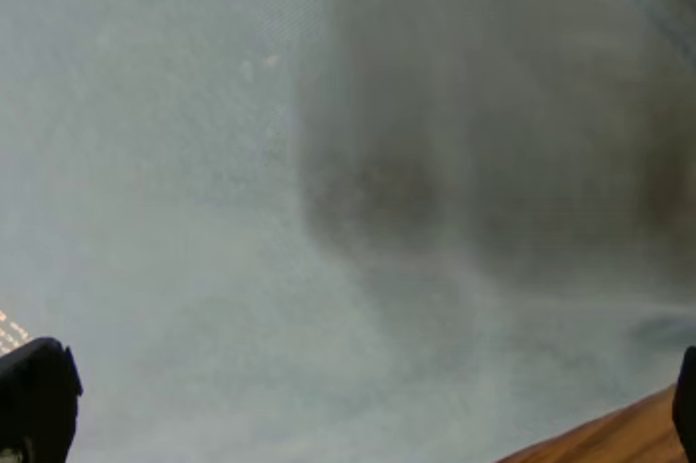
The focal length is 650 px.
1. Are the gripper and the cloth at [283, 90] aligned to within 5 centimetres? True or false?
True
2. The cloth is how far from the camera? A rough figure will do.
Roughly 15 centimetres.
